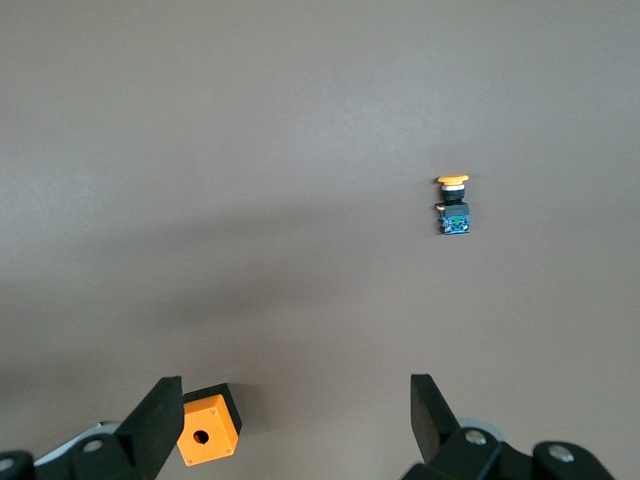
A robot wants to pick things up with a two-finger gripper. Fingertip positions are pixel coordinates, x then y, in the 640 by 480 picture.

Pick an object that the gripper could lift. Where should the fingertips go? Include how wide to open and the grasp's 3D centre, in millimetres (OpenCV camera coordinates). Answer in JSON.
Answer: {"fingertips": [[429, 207], [470, 202]], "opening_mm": 56, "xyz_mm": [174, -50, 528]}

